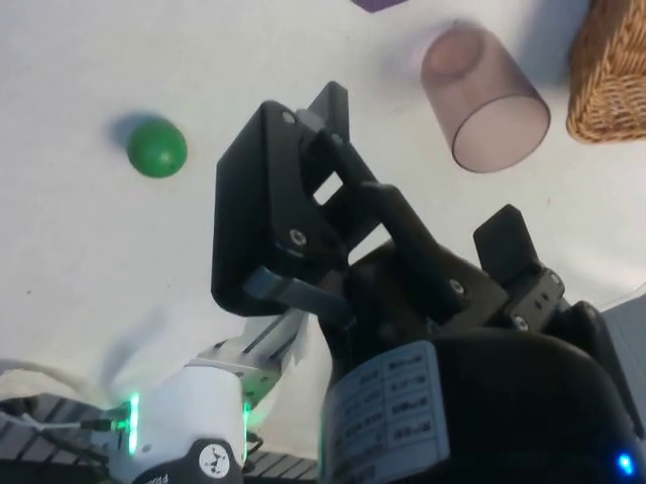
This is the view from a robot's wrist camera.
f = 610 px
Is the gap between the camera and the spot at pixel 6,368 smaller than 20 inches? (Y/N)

N.

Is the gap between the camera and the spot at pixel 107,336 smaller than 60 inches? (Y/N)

Y.

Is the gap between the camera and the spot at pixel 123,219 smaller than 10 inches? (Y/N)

N.

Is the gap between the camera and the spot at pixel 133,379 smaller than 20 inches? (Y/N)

N.

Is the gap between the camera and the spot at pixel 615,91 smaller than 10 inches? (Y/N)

N.

